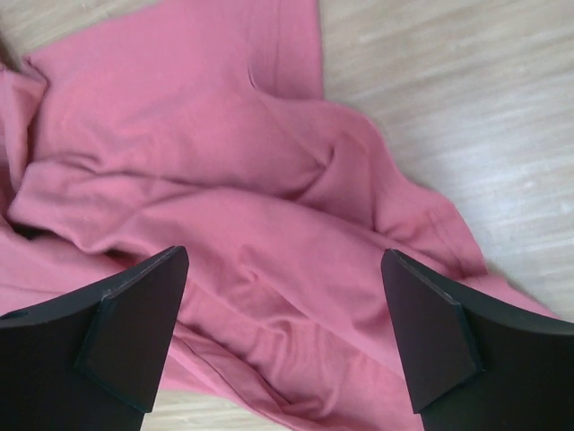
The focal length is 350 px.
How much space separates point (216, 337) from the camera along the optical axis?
305 mm

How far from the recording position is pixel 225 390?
0.28 m

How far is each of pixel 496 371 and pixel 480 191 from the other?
0.19 m

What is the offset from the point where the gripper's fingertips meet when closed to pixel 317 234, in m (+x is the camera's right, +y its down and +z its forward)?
(0.022, -0.005, 0.091)

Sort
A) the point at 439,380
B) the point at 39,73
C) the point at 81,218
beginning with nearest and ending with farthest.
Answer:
the point at 439,380, the point at 81,218, the point at 39,73

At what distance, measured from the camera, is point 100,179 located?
28.5 cm

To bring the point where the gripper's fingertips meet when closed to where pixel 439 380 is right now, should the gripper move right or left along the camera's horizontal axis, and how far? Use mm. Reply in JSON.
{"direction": "right", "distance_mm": 43}

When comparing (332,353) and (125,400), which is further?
(332,353)

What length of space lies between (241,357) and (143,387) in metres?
0.21

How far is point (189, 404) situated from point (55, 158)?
25.6 centimetres

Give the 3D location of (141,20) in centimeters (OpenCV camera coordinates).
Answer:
(-11.2, -14.8, 26.4)

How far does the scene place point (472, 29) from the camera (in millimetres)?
215

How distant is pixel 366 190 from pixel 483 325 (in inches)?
7.16

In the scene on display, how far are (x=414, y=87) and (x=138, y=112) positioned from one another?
0.21 meters

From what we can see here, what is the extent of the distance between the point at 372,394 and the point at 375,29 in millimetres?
270

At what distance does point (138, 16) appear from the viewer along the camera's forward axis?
265 millimetres

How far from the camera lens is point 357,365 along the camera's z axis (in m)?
0.28

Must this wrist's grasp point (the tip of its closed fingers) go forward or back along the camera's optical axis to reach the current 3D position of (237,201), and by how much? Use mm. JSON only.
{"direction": "forward", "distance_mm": 104}

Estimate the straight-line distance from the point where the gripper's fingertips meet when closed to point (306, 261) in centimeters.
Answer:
10.2

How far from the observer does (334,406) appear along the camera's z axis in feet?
0.94

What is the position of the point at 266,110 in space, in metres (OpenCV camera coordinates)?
(-0.016, -0.075, 0.254)

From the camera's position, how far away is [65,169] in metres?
0.29

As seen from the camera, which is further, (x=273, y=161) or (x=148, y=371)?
(x=273, y=161)

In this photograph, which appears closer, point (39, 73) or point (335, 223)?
point (335, 223)

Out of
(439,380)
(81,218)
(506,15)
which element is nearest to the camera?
(439,380)

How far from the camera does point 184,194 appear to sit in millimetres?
269

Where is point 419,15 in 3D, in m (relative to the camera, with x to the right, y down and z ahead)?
(0.083, -0.126, 0.221)
